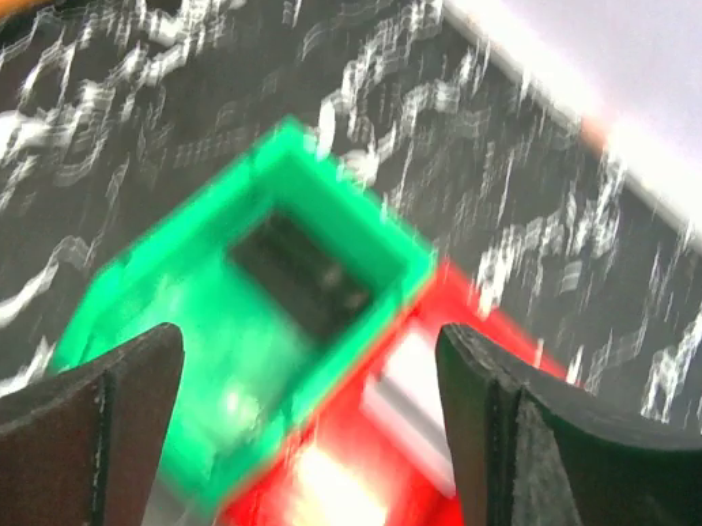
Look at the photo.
Prompt: Which is the closer of the two, the spot at (150, 275) or the spot at (95, 223)?
Response: spot at (150, 275)

Prompt: What distance is the green bin at (174, 310) from the camera at? (Unit: millimeters) A rough figure will do. Leave out the unit.
Response: 329

Prompt: Where along the depth axis is the spot at (690, 348), counting from the camera? (Unit: millimeters) A rough figure will do. Leave out the unit.
Response: 426

Prompt: how far is the spot at (120, 267) from the green bin at (174, 310) in real life
(Unit: millimeters) A rough figure will do. Leave out the unit.
Response: 80

Prompt: Say the depth of the spot at (79, 68). (Unit: millimeters) A rough figure will do. Leave out the unit.
Response: 364

